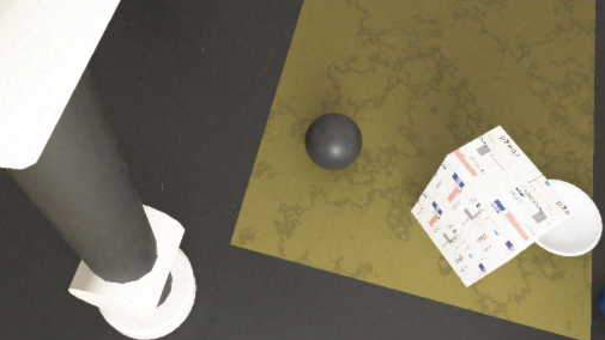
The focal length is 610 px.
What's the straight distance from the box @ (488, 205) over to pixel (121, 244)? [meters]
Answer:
About 0.322 m.
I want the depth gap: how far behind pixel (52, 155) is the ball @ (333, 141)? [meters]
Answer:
About 0.399 m.
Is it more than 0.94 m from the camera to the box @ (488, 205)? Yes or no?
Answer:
No.
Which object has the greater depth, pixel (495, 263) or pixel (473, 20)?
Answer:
Pixel (473, 20).
